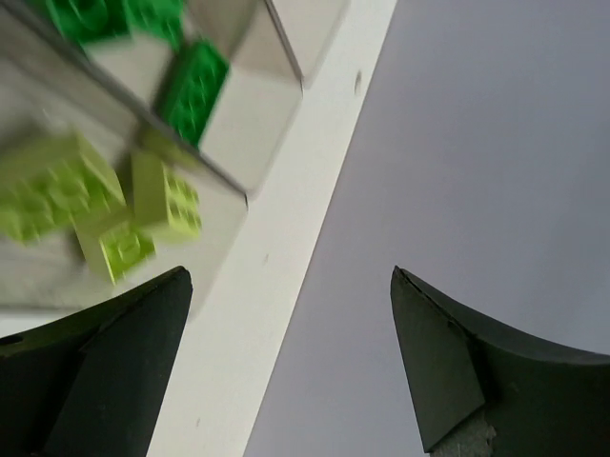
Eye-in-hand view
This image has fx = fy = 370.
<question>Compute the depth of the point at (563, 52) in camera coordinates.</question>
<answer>45.5 cm</answer>
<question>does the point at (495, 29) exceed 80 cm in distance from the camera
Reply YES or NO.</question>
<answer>NO</answer>
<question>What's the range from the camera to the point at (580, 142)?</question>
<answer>45.6 cm</answer>
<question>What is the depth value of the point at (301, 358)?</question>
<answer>61.9 cm</answer>
